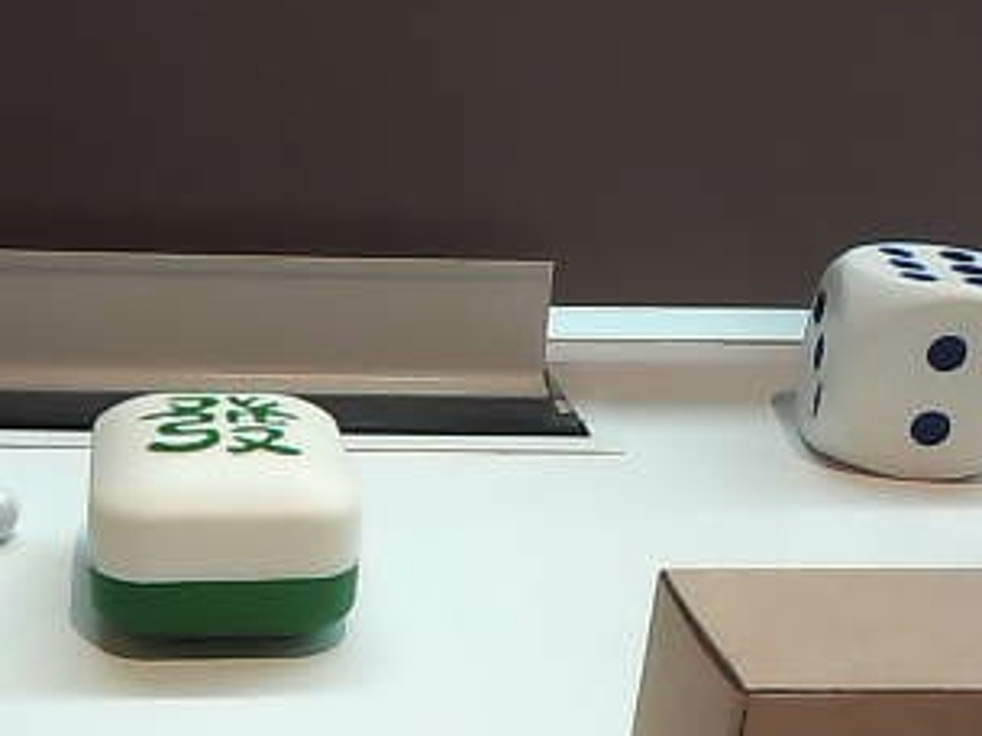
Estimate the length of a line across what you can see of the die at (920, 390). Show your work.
Physical size ≈ 9.9 cm
Edge pixels: (910, 475), (938, 247)
Size in pixels = √((938 - 910)² + (475 - 247)²) = 230 px
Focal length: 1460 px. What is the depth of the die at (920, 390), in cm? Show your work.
Distance = focal length × physical size / size in pixels = 1460 × 9.9 / 230 = 62.8 cm
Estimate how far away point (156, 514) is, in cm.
44.6
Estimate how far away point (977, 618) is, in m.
0.371
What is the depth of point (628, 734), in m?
0.439
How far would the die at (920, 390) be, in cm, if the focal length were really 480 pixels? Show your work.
Distance = focal length × physical size / size in pixels = 480 × 9.9 / 230 = 20.7 cm
